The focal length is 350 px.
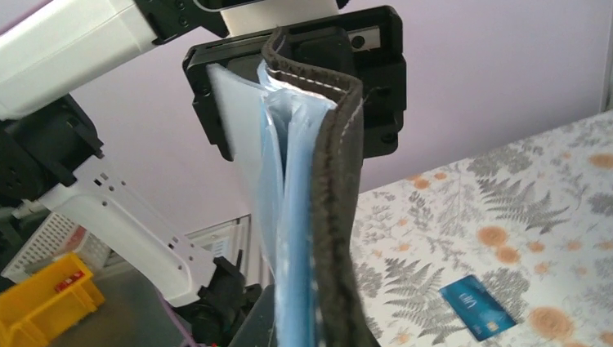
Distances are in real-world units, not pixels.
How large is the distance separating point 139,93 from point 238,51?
1.808 feet

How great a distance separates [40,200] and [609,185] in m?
0.739

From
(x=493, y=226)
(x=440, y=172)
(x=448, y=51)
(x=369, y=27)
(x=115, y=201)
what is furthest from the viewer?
(x=440, y=172)

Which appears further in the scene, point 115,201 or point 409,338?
point 409,338

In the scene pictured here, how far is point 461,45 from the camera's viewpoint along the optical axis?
62.1 centimetres

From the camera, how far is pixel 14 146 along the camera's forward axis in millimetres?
291

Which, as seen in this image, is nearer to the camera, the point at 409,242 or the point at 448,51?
the point at 409,242

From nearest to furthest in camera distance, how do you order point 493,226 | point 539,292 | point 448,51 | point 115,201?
1. point 115,201
2. point 539,292
3. point 493,226
4. point 448,51

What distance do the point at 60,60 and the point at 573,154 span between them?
73.2 cm

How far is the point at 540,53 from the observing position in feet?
2.099

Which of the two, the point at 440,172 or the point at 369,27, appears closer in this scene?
the point at 369,27

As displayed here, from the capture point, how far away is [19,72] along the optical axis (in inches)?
10.40

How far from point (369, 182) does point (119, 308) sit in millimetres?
560

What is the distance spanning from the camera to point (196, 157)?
2.299ft

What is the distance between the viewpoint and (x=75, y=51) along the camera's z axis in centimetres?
25.0

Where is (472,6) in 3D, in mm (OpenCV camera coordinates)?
(278, -279, 589)

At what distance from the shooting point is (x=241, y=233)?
739 mm

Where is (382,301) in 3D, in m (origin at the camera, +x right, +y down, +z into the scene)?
(0.109, 0.184, 0.500)

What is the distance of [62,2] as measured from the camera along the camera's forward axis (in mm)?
232

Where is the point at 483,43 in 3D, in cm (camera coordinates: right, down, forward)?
(31.2, -22.9, 62.2)

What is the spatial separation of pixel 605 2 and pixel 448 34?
0.881ft

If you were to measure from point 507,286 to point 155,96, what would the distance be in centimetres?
63.1

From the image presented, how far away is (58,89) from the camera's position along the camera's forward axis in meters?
0.273
